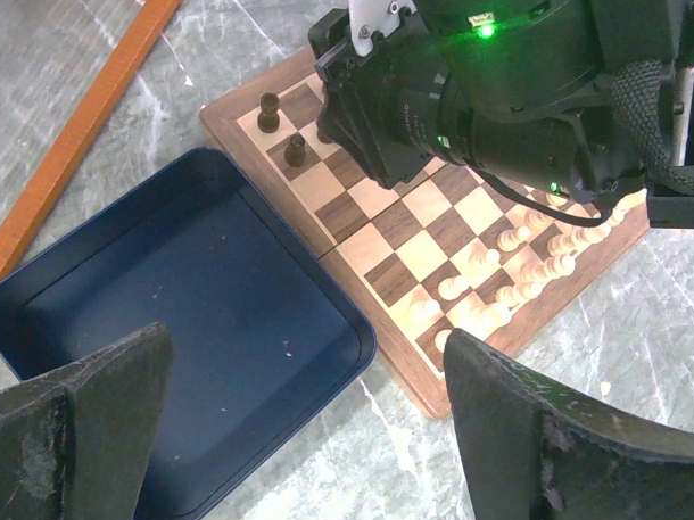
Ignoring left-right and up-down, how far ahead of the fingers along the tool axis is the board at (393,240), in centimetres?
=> 17.2
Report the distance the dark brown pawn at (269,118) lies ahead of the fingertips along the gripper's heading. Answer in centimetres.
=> 23.6
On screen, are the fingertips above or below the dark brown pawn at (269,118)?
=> below
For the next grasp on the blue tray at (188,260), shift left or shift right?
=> left
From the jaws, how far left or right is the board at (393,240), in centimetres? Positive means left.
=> -5.4
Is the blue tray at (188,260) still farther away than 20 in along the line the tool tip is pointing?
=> no
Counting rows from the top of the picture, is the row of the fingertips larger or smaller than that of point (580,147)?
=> larger
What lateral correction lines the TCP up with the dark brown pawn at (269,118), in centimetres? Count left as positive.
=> 3.8
